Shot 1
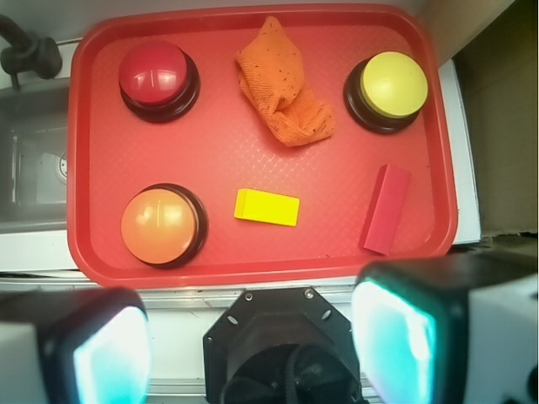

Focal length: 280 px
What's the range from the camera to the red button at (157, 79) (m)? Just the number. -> 0.277
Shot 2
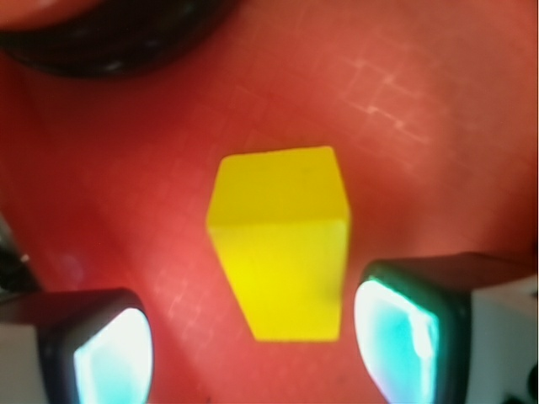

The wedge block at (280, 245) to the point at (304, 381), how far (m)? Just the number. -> 0.077
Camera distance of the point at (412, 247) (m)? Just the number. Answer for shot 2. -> 0.086
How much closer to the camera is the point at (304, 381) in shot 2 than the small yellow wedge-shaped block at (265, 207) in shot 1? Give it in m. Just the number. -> 0.181
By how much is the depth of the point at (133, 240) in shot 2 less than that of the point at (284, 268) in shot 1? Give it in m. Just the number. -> 0.188
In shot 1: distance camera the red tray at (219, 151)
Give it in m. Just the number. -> 0.304
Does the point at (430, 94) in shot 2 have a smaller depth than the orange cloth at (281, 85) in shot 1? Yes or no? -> yes
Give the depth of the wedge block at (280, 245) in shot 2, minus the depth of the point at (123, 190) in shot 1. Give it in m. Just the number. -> -0.238
